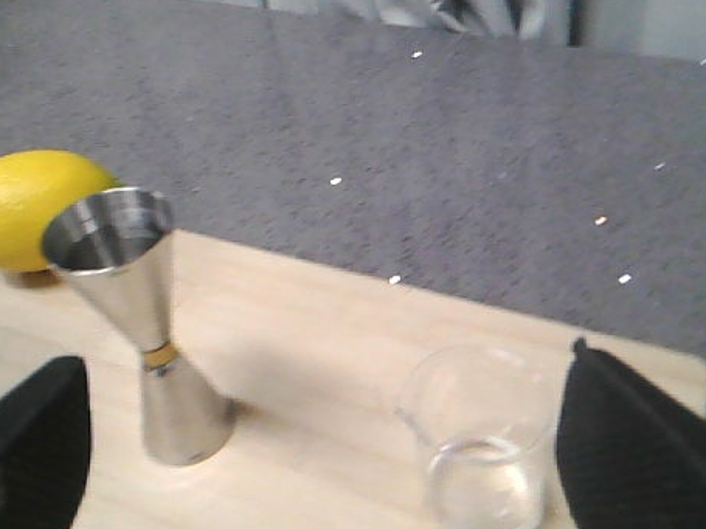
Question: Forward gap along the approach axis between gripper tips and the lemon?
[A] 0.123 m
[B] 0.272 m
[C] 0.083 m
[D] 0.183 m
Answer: [B] 0.272 m

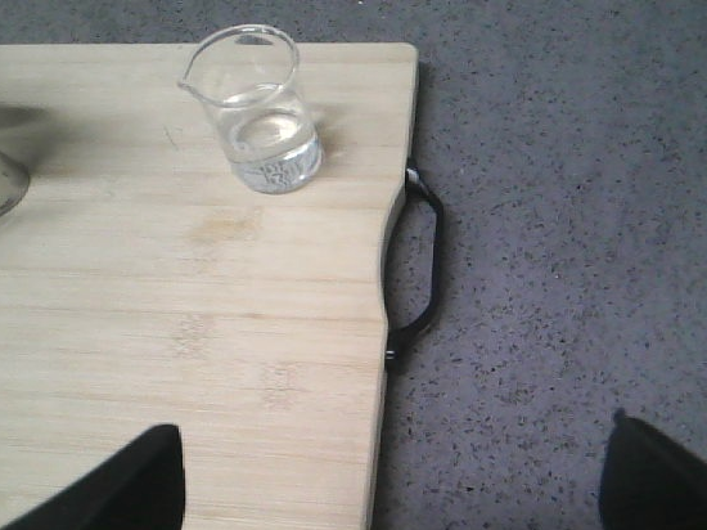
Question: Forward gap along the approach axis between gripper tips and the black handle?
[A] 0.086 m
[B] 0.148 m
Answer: [B] 0.148 m

